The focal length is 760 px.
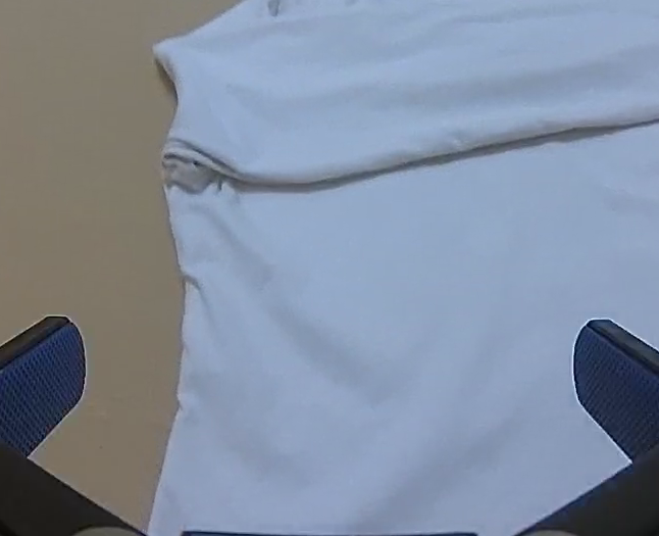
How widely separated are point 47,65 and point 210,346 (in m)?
0.290

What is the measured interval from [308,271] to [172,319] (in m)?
0.076

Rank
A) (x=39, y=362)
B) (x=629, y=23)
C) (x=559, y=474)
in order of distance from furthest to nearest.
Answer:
(x=629, y=23) → (x=559, y=474) → (x=39, y=362)

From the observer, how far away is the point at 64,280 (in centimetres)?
42.4

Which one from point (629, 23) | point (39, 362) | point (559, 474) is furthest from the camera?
point (629, 23)

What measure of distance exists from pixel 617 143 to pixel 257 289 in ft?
0.677

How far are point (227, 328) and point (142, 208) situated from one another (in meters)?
0.101

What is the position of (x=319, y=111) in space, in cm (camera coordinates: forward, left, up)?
(44.8, 0.6, 9.1)

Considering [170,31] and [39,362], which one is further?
[170,31]

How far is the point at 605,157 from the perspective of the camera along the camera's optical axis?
1.265 ft

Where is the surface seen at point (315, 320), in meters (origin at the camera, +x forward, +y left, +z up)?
(0.383, 0.007, -0.026)

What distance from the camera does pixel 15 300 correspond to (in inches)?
16.53

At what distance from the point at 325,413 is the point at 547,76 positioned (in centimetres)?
22.7

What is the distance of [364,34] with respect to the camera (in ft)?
1.550

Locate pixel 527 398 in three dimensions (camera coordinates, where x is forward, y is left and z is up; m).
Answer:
(0.333, -0.087, -0.059)

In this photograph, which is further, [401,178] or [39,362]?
[401,178]

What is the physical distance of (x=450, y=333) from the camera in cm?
36.0

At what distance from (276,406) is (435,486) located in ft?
0.279

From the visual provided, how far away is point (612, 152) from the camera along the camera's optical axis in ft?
1.270

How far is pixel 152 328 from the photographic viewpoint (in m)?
0.398

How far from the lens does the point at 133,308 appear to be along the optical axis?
40.6 cm

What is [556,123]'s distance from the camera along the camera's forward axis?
1.322 feet

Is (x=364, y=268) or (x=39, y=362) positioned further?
(x=364, y=268)
